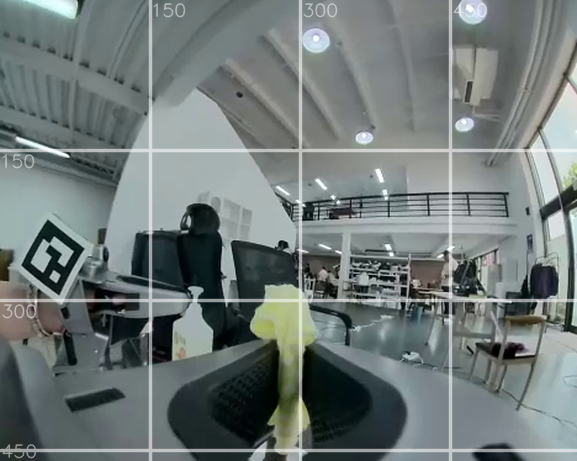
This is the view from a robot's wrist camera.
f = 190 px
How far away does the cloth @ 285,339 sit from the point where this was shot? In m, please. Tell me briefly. Estimated at 0.09m.
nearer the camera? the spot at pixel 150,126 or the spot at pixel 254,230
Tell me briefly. The spot at pixel 150,126.
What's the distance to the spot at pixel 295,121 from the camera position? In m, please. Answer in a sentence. It's roughly 6.15m from the lens.
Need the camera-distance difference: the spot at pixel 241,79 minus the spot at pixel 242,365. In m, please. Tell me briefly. Roughly 4.32m.
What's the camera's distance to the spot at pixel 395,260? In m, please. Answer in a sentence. It's 5.21m away.
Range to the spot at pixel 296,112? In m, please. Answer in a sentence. Its depth is about 5.78m.
